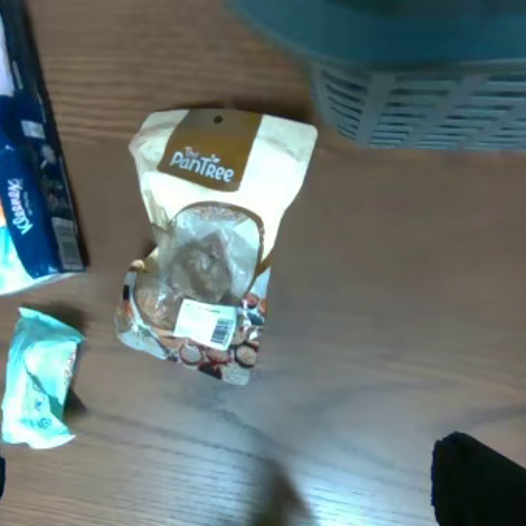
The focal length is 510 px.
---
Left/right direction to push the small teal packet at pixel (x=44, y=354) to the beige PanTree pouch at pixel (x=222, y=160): right.
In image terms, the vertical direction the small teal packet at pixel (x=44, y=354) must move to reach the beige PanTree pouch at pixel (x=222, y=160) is up.
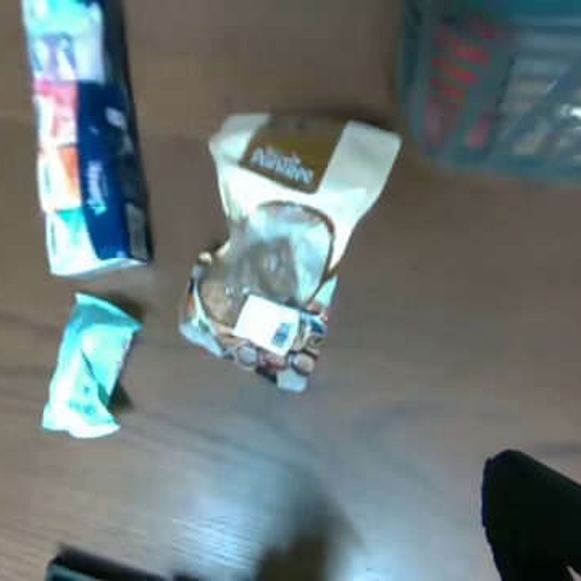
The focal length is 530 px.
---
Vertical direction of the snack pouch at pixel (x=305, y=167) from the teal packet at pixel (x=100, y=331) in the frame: up
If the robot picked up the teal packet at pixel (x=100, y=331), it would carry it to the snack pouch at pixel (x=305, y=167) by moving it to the right in the frame.
